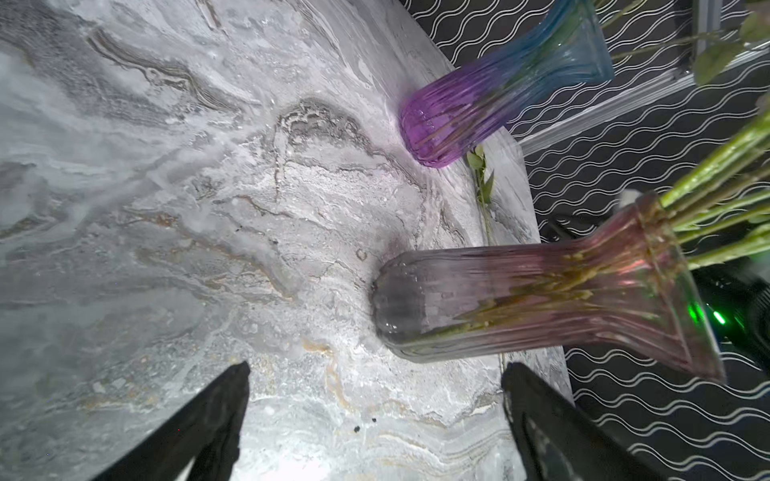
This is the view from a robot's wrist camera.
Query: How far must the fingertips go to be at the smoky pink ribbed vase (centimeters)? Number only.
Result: 13.6
